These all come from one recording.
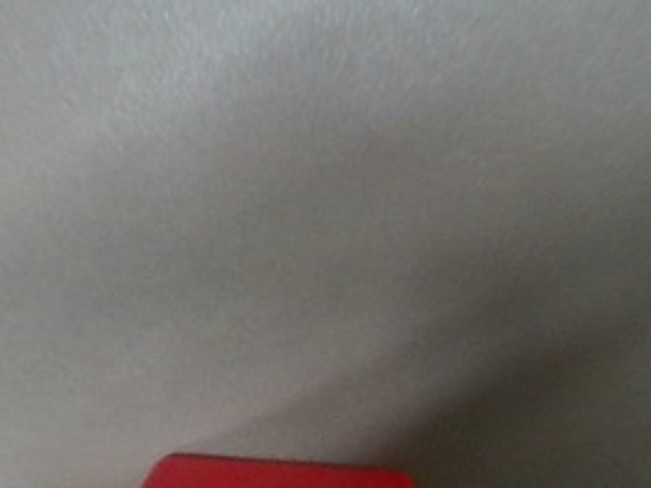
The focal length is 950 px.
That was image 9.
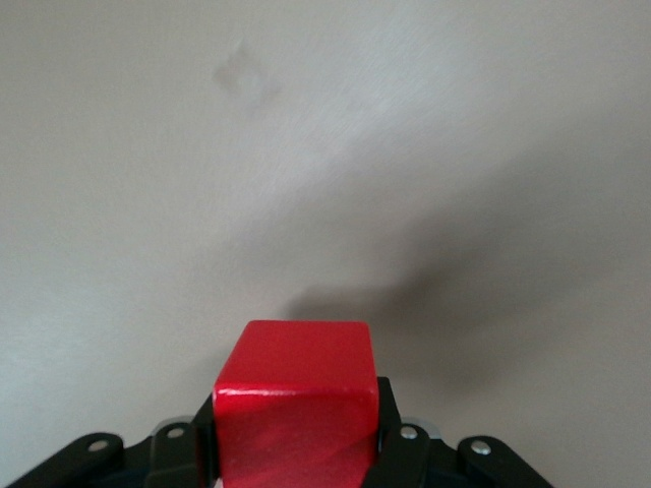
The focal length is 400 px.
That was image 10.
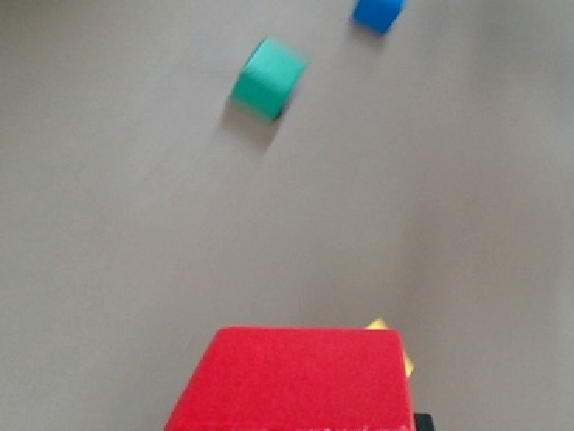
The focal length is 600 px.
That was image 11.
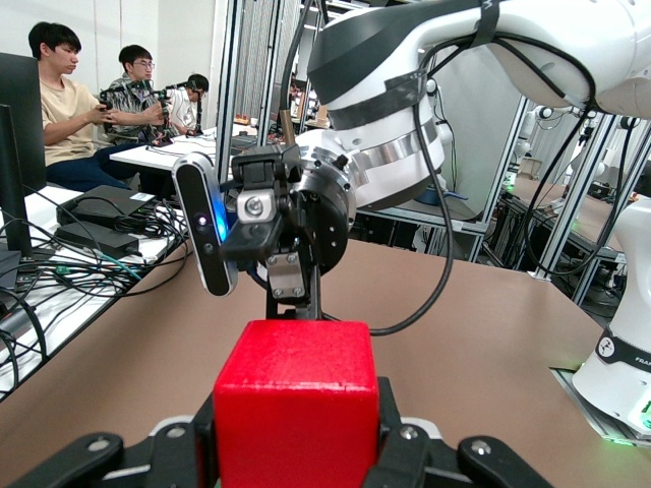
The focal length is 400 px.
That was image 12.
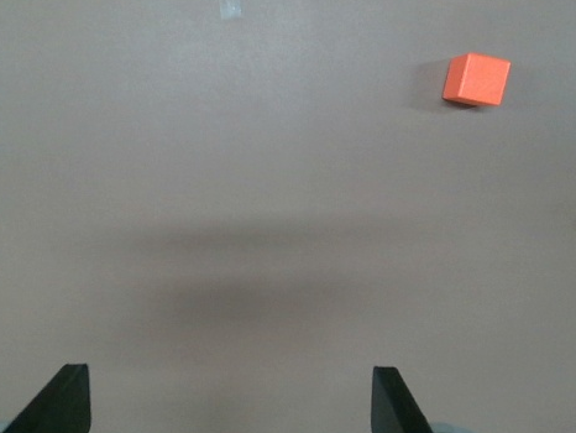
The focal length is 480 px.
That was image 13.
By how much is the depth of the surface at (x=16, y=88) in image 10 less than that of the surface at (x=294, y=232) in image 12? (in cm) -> 7.2
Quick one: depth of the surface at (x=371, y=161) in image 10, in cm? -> 19.5
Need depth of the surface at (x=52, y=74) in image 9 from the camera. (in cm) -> 16.4
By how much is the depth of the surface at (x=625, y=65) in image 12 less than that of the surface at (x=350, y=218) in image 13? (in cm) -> 25.7
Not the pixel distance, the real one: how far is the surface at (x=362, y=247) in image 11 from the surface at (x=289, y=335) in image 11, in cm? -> 43.3
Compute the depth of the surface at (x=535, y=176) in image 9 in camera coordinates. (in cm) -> 16.3
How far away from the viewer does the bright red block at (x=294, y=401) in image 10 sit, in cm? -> 11.9
